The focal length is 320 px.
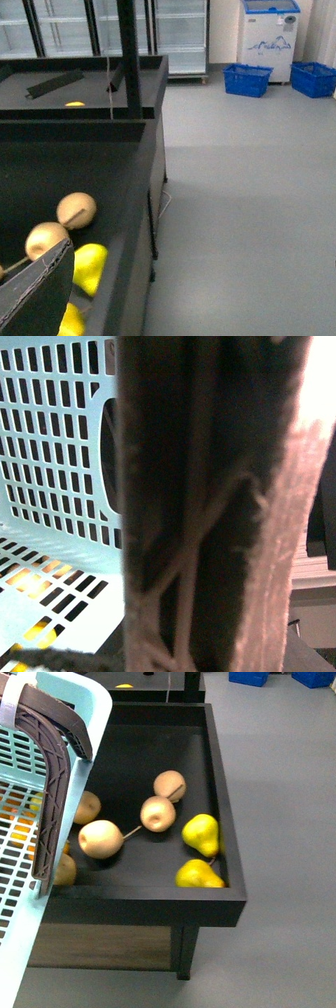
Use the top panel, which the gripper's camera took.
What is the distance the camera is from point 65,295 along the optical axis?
92 millimetres

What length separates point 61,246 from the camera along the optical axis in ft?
0.30

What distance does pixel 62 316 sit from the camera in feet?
0.30

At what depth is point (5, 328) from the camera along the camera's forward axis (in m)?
0.07

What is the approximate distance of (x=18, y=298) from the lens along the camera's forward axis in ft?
0.24

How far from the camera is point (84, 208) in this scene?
694 millimetres

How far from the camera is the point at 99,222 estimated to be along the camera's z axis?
708mm
